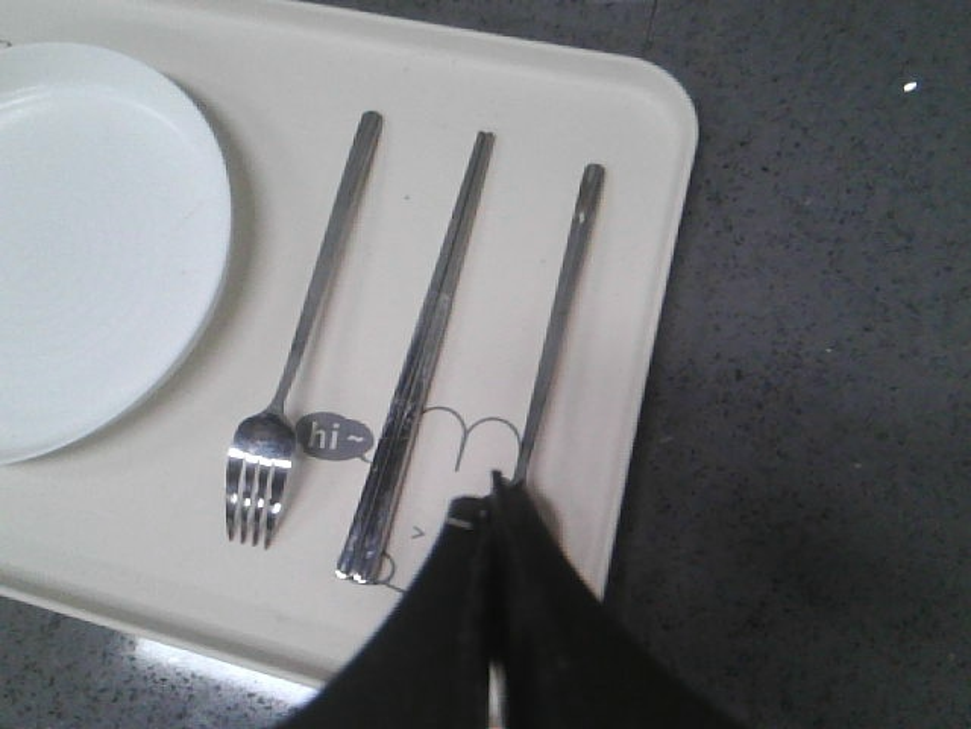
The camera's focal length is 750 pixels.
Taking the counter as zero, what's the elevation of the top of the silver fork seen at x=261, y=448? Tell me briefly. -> It reaches 0.015 m.
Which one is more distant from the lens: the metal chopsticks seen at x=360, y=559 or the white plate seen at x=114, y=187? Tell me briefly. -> It would be the white plate.
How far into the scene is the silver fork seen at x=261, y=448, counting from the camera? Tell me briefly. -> It's about 0.280 m away.
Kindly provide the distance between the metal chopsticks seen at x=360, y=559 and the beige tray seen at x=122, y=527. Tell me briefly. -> I'd say 0.094 m.
